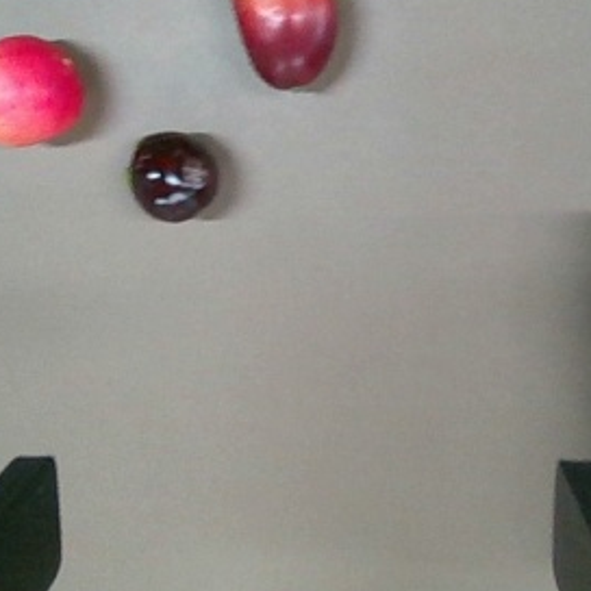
For the plain pinkish-red round fruit at (20, 94) to end up at the small dark round fruit at (170, 166), does it shift right or left?
right
Is the small dark round fruit at (170, 166) less than 2 cm wide from edge to edge? (Y/N)
N
